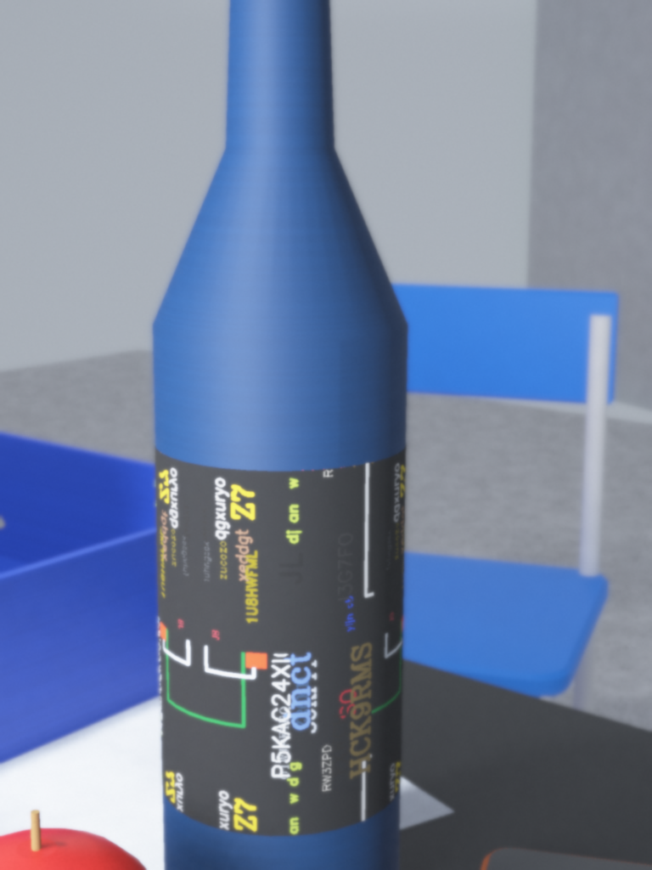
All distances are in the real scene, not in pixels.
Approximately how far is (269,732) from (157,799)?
0.133 metres

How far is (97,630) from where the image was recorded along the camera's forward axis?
0.578 meters

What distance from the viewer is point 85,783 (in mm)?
531

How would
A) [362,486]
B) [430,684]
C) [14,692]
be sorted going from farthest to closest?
[430,684] → [14,692] → [362,486]

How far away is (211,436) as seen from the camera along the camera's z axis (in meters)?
0.390

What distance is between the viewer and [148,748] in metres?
0.562

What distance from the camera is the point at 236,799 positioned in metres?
0.411

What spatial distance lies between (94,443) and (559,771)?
4.395 metres

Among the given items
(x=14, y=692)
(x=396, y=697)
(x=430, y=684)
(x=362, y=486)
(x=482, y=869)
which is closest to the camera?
(x=362, y=486)

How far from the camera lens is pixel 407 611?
179.2 centimetres

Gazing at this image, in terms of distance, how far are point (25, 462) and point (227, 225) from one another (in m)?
0.417

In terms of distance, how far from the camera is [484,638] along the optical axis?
5.567ft

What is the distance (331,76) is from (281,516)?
0.125m

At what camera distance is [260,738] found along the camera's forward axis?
0.405 m

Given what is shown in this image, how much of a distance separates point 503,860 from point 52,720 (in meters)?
0.200

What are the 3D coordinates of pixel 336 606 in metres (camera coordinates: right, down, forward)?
(0.003, 0.049, 0.400)

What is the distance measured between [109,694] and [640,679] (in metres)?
2.335

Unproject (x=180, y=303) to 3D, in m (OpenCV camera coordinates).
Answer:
(-0.041, -0.037, 0.395)

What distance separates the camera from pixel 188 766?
0.418 metres

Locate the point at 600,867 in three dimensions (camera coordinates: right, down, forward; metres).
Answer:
(0.089, 0.141, 0.457)

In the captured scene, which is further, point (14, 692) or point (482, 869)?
point (14, 692)

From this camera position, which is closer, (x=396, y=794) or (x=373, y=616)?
(x=373, y=616)
